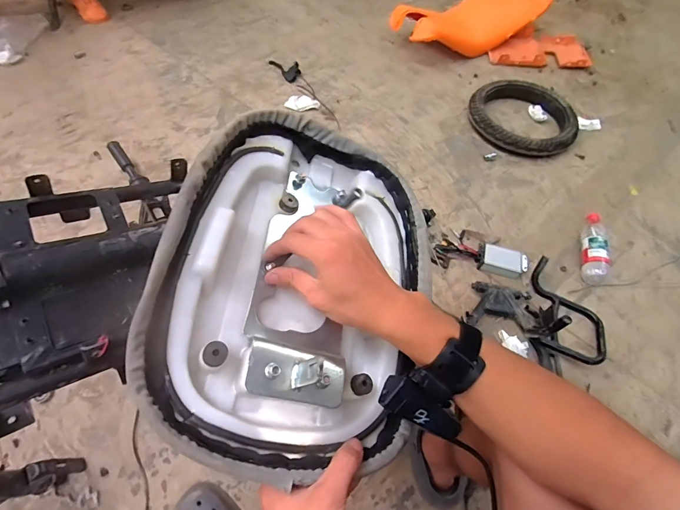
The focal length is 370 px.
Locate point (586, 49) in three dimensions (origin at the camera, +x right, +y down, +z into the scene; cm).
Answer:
(90.4, -75.3, 134.7)

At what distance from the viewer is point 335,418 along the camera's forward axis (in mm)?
361

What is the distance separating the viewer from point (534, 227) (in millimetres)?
1046

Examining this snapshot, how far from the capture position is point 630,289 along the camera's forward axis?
958mm

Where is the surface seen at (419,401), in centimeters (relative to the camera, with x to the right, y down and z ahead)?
(6.8, 12.5, 31.5)

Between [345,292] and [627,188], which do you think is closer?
[345,292]

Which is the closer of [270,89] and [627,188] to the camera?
[627,188]

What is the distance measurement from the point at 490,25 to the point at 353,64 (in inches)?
20.40

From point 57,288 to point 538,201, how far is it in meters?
1.15

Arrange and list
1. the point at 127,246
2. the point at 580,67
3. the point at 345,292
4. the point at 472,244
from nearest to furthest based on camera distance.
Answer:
the point at 345,292, the point at 127,246, the point at 472,244, the point at 580,67

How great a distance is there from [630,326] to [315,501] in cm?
95.2

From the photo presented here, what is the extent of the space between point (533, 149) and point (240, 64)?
1.07 m

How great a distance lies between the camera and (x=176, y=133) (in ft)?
3.88

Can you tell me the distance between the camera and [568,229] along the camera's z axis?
1039 millimetres

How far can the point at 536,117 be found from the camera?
1.24 meters

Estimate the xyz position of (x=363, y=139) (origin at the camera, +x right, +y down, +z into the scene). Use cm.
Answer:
(7.5, -37.4, 118.9)

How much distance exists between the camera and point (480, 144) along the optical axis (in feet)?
3.96

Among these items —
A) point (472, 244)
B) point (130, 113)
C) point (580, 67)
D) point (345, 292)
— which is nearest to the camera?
point (345, 292)

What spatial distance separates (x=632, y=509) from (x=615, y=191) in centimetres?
110.3

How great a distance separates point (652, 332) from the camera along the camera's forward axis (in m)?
0.88

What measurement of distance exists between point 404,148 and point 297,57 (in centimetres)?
61.2

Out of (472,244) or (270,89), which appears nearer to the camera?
(472,244)

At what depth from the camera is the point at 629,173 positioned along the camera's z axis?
1.10m
